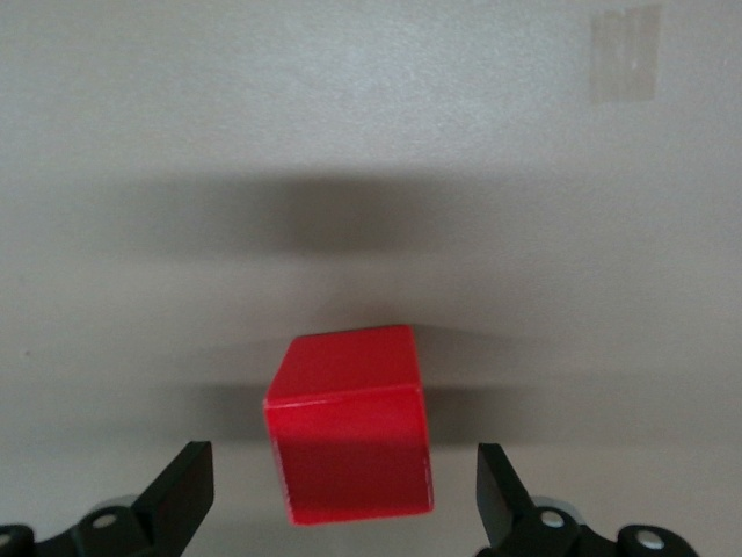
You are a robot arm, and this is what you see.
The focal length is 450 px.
Q1. Would the red block near (343,406) go between two walls 3in apart?
A1. Yes

